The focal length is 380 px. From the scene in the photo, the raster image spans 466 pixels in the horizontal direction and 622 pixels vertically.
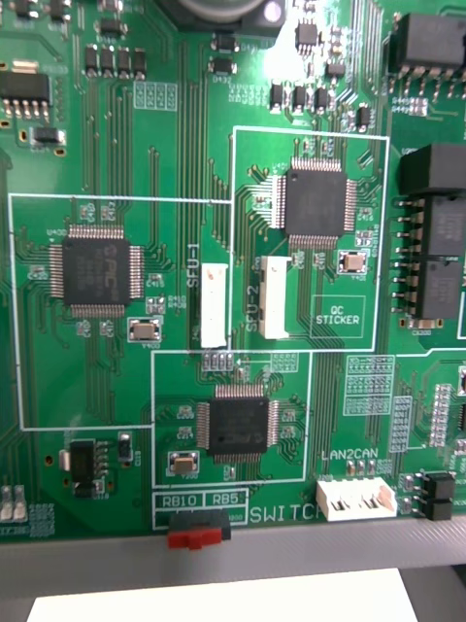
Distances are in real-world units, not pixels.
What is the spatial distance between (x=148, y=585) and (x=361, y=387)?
5.2 cm

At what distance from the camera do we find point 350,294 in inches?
2.50

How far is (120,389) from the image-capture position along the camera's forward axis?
61 mm

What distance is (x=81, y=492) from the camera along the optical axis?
2.47 inches

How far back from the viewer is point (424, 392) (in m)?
0.07

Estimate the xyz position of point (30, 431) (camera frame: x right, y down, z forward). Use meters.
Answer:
(-0.031, 0.019, 0.060)

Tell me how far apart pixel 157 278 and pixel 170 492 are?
0.119ft

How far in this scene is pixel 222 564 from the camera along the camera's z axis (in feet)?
0.22

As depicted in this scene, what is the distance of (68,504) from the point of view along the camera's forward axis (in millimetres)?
63

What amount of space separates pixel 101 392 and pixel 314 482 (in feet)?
0.13

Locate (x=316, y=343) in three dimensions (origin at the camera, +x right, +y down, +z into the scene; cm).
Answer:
(1.5, 0.5, 6.4)

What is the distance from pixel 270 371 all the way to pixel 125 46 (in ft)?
0.18

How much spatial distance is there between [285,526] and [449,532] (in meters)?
0.03

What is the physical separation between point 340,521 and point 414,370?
31 mm

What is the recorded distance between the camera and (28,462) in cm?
6.1

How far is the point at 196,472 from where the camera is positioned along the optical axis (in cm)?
6.5

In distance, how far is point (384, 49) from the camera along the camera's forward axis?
0.193 ft

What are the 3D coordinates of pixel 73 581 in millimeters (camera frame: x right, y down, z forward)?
(-27, 47, 65)
